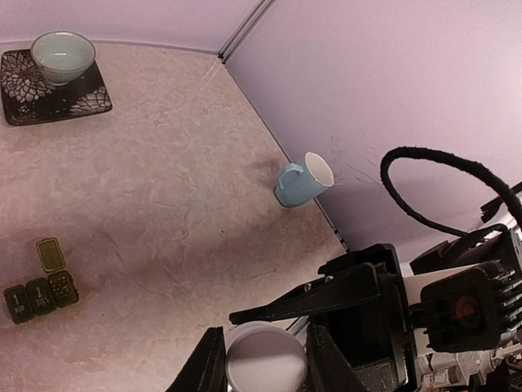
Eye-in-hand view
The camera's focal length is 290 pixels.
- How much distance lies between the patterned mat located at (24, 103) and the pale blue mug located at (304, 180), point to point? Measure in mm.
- around 523 millimeters
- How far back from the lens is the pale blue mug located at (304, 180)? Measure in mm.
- around 549 millimeters
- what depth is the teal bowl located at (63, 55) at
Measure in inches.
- around 15.3 inches
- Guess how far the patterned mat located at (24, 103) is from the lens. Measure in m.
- around 0.335 meters
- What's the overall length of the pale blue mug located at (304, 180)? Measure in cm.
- around 12.7 centimeters
